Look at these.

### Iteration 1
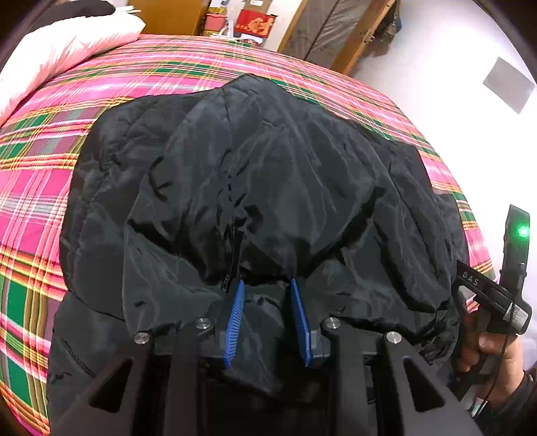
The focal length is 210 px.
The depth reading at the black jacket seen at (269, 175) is 4.9 inches.

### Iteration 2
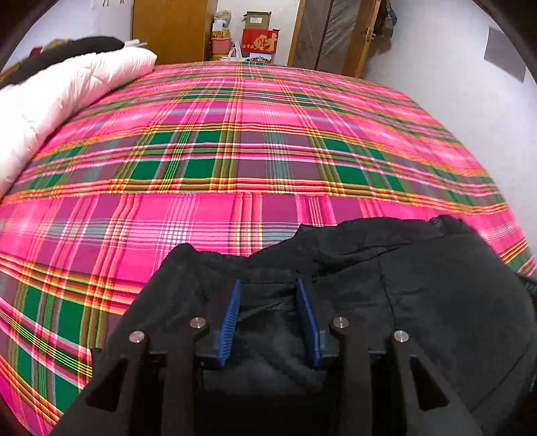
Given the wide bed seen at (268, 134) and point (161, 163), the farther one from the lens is the wide bed seen at (268, 134).
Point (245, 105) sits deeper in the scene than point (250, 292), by 9.4 inches.

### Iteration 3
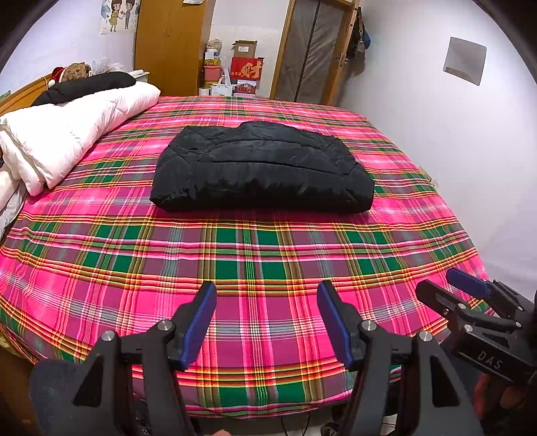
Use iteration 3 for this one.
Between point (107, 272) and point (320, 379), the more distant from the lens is point (107, 272).
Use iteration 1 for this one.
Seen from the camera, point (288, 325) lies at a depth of 3.9 inches.
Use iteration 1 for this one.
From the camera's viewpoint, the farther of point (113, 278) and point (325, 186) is point (325, 186).
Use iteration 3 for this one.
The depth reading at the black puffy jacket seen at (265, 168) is 14.9 inches.
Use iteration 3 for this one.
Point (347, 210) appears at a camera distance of 17.8 inches.
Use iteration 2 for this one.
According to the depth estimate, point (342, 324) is 2.9 inches from the camera.
